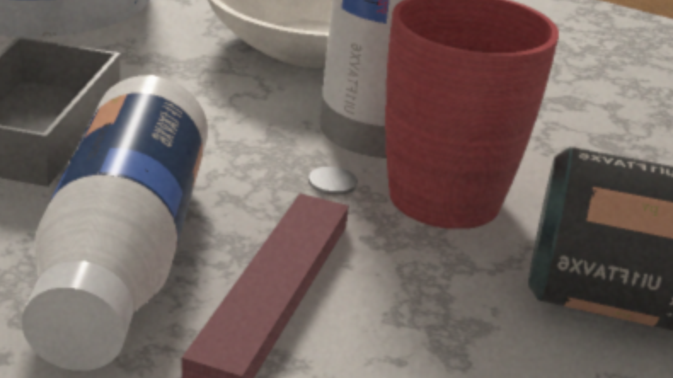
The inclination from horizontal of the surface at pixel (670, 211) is 35°.
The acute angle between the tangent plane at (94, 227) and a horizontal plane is 20°.
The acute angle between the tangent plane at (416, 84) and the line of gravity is 3°.
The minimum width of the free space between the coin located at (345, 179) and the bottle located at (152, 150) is 4.4 centimetres.
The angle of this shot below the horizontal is 31°.
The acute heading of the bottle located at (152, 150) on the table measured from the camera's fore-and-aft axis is 1°.
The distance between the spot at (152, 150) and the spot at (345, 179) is 10.0 centimetres.
